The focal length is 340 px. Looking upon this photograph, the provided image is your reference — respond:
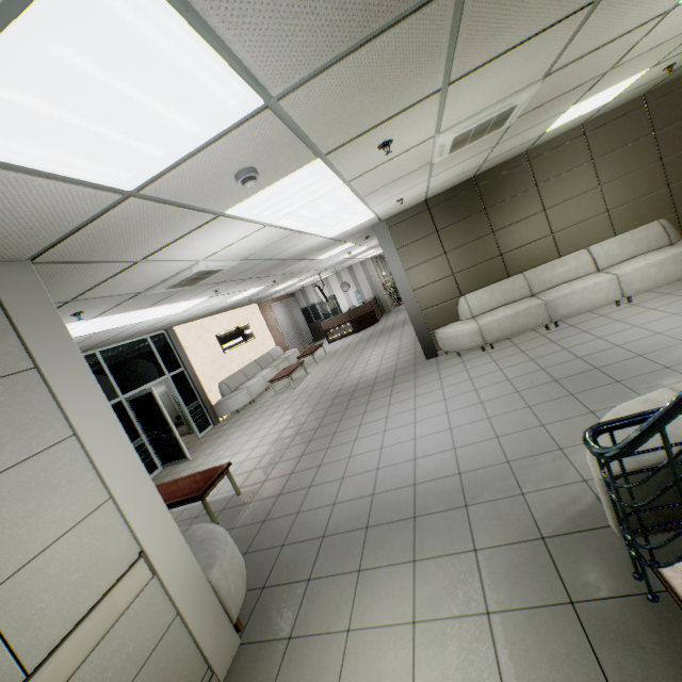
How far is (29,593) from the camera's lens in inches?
69.5

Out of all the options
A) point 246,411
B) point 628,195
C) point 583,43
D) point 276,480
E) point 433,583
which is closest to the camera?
point 433,583

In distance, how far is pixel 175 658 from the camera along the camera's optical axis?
230cm

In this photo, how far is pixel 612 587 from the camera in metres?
2.05

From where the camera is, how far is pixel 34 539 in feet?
6.10

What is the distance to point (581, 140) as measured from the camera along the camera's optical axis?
6.39 metres

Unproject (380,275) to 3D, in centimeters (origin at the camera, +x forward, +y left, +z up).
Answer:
(2183, -256, 420)

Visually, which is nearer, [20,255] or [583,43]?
[20,255]

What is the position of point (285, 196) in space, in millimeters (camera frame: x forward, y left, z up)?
(3246, 533, 1375)

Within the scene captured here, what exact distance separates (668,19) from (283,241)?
14.9 ft

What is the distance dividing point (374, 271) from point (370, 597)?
17.9 m

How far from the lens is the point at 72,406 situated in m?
2.25

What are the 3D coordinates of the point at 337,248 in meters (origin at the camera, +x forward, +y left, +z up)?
(8.89, 0.10, 2.40)

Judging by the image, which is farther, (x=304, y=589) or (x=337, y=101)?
(x=304, y=589)

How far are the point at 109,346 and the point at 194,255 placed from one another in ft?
20.0

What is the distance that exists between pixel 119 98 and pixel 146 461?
8.71m

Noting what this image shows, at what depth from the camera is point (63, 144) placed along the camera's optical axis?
1435mm

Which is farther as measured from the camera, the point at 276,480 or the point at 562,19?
the point at 276,480

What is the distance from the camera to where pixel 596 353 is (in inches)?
192

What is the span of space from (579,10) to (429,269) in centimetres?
533

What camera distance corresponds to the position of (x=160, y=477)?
25.8 ft

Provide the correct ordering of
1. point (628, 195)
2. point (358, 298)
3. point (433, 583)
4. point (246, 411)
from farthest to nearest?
point (358, 298) → point (246, 411) → point (628, 195) → point (433, 583)

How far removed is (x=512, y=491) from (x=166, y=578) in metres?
2.88
